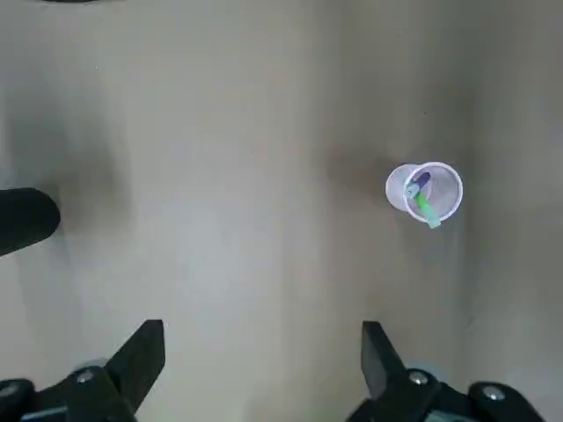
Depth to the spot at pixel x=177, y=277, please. 0.614 meters
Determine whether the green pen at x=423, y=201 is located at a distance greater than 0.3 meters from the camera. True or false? true
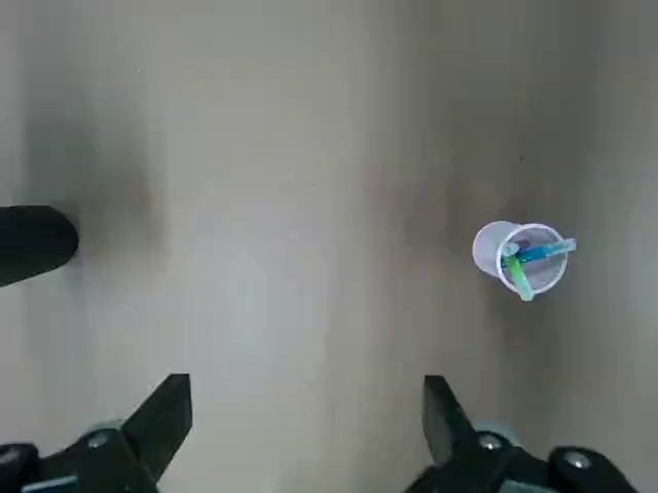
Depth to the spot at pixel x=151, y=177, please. 0.565 meters
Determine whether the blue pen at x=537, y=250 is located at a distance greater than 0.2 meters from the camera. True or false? true
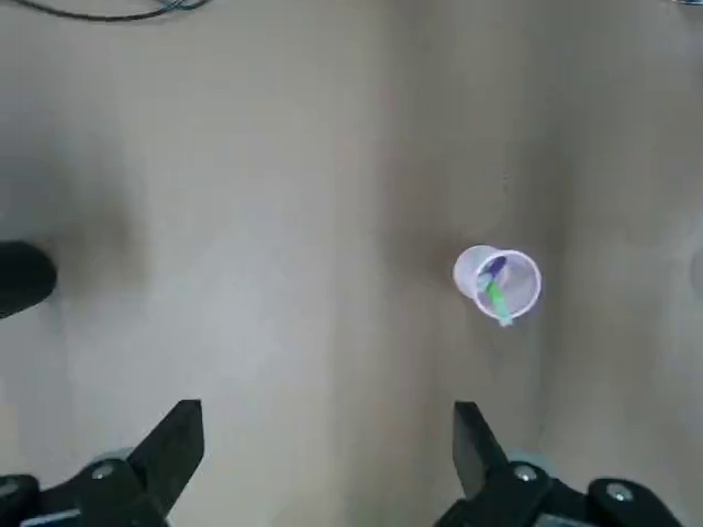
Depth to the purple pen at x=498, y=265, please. 0.591 meters
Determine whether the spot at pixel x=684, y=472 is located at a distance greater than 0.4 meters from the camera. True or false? true
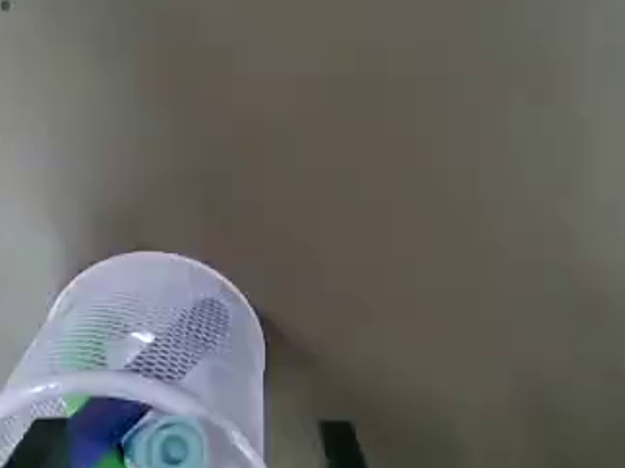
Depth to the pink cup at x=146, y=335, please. 0.194 meters
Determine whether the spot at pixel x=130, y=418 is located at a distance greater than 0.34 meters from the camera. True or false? false
